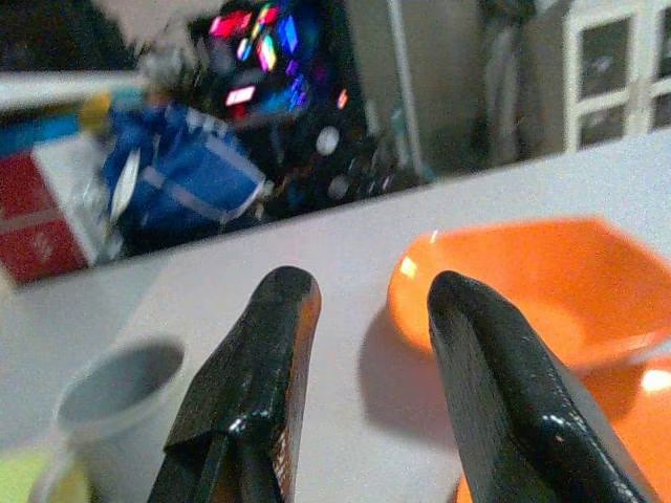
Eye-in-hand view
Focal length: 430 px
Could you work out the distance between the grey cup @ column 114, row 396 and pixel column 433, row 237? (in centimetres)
around 27.2 cm
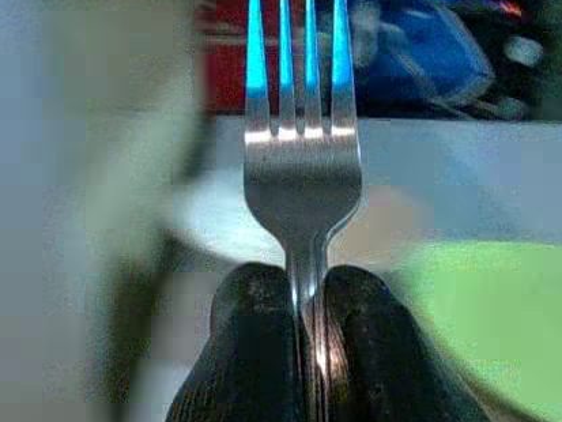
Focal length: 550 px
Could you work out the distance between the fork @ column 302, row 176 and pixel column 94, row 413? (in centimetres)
around 26.0 cm
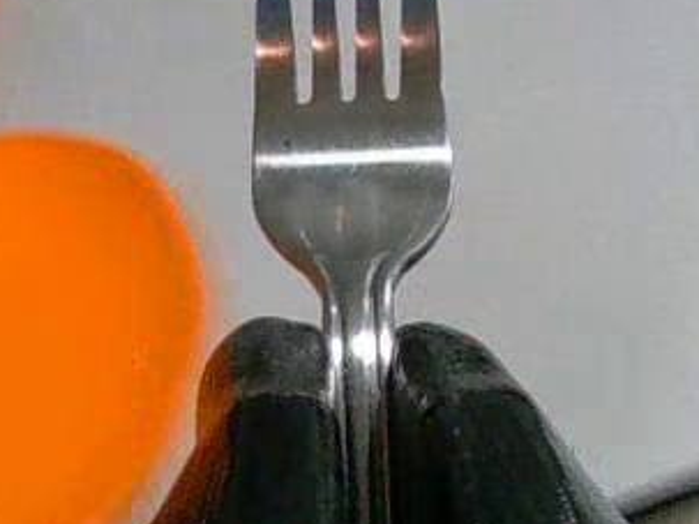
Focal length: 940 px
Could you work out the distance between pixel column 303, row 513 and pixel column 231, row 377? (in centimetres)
around 2.4 cm
